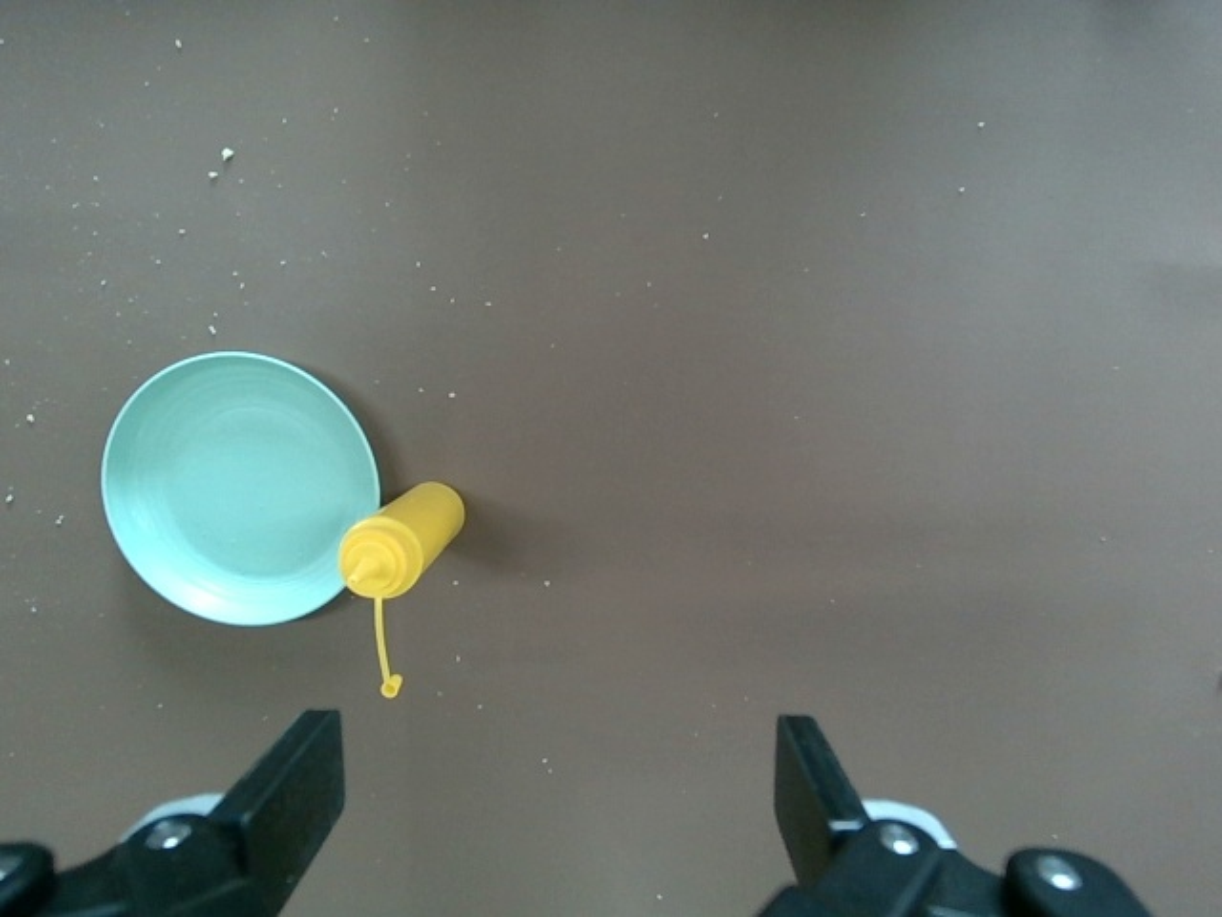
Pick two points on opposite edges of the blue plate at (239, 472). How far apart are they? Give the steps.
Physical size ~ 19.7 cm
Opposite edges: (181, 608), (290, 366)
Size in the image = sqrt((290 - 181)**2 + (608 - 366)**2) = 265 px
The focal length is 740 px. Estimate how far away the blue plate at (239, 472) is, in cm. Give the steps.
Distance = focal length * physical size / size in the image = 740 * 19.7 / 265 = 55.0 cm
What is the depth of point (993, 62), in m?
0.514
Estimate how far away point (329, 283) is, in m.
0.529
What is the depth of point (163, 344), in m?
0.534
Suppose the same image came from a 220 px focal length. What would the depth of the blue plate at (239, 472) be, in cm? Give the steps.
Distance = focal length * physical size / size in the image = 220 * 19.7 / 265 = 16.4 cm
